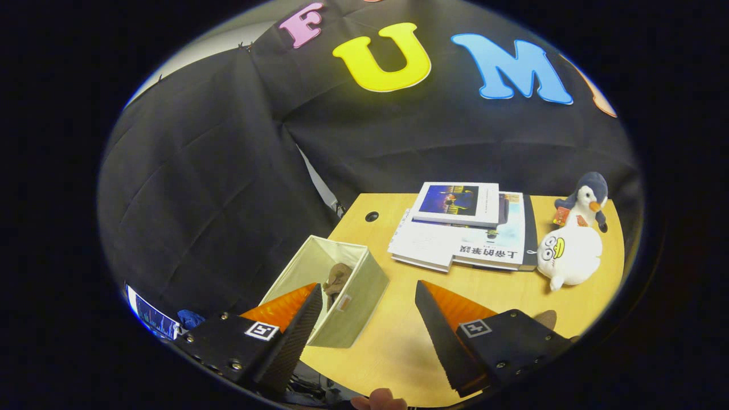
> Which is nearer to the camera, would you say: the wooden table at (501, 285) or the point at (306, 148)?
The wooden table at (501, 285).
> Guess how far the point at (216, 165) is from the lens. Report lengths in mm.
~609 millimetres.
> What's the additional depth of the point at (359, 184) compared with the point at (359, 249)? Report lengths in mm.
~521 millimetres.
